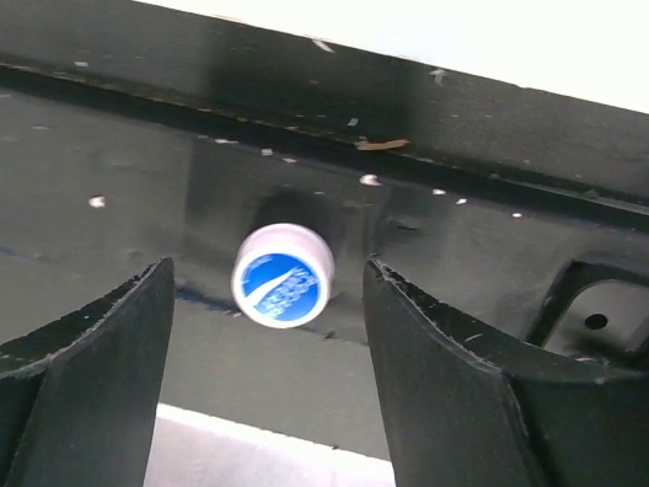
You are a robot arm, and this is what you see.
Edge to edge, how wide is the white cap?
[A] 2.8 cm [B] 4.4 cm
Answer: A
